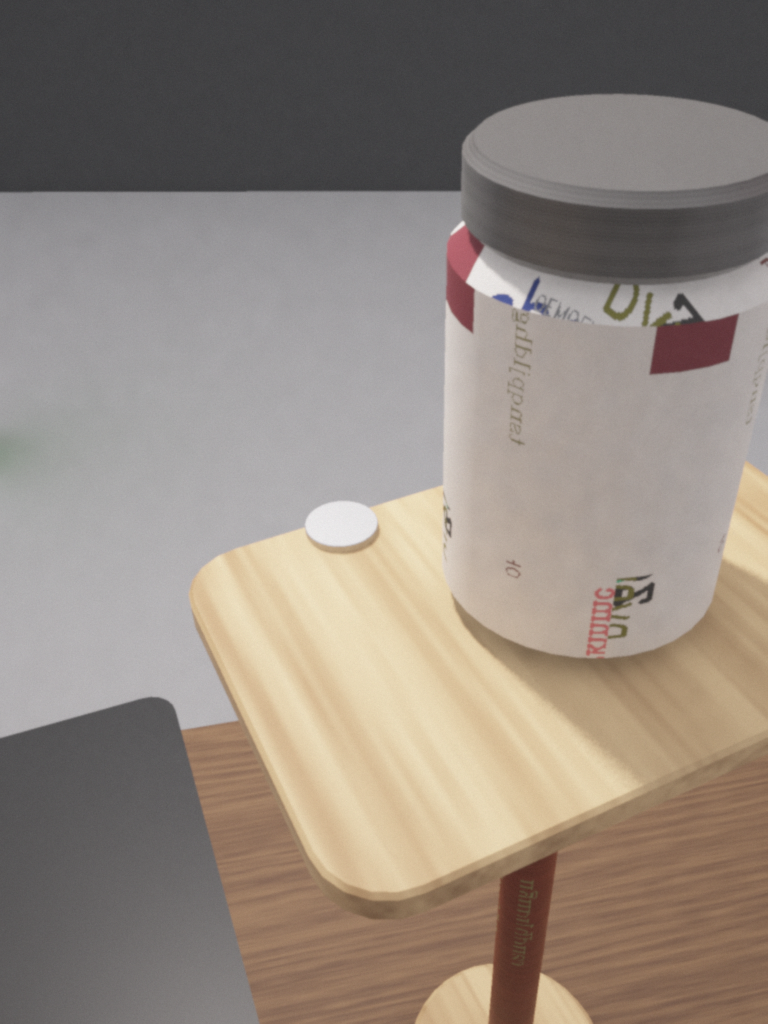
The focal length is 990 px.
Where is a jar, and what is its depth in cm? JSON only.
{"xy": [601, 365], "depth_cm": 16.1}
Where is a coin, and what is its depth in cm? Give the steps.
Location: (341, 526)
Edges: (305, 526), (377, 526)
Size in the image = 377 − 305 = 72 px
Physical size ≈ 1.8 cm
Depth = focal length × physical size / size in the image = 990 × 1.8 / 72 = 24.8 cm
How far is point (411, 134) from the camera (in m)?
3.292
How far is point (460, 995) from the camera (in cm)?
38.1
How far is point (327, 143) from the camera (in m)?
3.327
